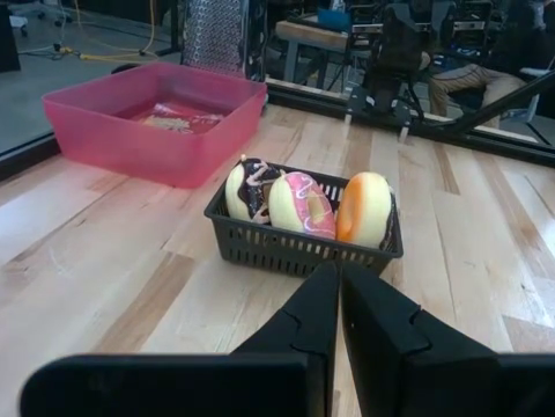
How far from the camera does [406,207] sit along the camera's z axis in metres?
0.454

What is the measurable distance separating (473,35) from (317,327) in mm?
552

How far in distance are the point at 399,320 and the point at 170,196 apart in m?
0.371

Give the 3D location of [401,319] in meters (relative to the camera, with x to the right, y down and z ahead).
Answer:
(0.023, 0.021, 0.068)

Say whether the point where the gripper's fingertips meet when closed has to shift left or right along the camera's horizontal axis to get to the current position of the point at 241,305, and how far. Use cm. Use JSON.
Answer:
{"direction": "left", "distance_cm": 4.7}

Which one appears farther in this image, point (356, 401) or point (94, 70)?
point (94, 70)

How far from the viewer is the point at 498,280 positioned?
13.91 inches

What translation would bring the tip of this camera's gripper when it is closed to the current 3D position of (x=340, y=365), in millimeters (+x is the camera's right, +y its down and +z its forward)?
(25, 88, 146)

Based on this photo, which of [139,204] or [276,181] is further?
[139,204]

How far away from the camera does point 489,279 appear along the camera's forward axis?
35.2cm

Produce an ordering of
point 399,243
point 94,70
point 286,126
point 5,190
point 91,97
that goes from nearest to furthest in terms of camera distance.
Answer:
point 399,243 < point 5,190 < point 91,97 < point 286,126 < point 94,70

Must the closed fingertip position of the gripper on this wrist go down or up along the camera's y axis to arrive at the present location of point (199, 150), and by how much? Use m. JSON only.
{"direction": "up", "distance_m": 0.081}

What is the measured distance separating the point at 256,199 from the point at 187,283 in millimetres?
86

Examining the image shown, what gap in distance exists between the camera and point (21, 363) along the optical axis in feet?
0.767

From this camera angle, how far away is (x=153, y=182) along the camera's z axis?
0.430m

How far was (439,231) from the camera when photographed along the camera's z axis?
418 mm

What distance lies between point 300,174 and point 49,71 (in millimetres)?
3976

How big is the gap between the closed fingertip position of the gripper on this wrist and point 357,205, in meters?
0.205

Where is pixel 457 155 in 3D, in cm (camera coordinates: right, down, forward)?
(31.9, -9.3, 64.0)

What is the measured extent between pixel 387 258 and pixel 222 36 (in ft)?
1.599

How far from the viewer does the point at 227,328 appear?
271 millimetres

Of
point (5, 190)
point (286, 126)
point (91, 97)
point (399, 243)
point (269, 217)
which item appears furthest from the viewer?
point (286, 126)

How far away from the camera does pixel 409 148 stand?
0.633m

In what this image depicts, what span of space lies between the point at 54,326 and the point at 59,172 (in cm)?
22.2

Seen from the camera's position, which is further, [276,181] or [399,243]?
[276,181]

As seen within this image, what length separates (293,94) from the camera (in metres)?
0.764

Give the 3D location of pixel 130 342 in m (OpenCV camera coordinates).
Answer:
(-0.097, 0.088, 0.254)
